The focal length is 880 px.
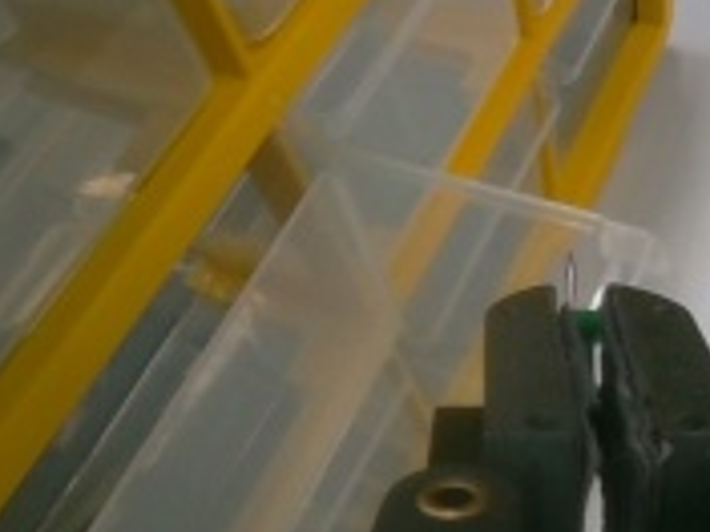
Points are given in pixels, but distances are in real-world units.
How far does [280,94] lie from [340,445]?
10.6 cm

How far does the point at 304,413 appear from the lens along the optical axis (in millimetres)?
225

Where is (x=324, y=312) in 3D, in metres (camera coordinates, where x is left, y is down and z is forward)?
(0.007, 0.011, 0.215)

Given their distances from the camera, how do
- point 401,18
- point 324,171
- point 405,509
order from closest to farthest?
point 405,509 < point 324,171 < point 401,18

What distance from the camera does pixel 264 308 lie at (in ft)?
0.623

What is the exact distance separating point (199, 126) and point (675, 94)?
1.052 ft

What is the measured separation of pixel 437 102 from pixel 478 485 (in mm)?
208

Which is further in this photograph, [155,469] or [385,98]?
[385,98]

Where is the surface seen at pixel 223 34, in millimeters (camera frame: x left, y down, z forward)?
(24, -45, 178)

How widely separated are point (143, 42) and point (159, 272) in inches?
1.67

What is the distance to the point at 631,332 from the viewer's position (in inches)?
3.61

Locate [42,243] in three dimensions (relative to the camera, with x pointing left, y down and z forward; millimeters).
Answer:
(53, -4, 163)

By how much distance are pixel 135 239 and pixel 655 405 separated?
4.62 inches

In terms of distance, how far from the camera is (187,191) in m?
0.179

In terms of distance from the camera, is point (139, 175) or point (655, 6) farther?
point (655, 6)

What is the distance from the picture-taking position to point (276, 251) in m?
0.187

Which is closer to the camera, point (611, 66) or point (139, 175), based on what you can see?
point (139, 175)

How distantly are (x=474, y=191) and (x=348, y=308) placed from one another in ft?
0.199

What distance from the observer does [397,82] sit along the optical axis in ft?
0.793

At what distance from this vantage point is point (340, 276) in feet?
0.713

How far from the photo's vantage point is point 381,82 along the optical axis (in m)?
0.233

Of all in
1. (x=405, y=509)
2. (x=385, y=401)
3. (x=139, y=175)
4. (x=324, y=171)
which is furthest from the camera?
(x=385, y=401)

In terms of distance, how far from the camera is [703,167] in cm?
40.2
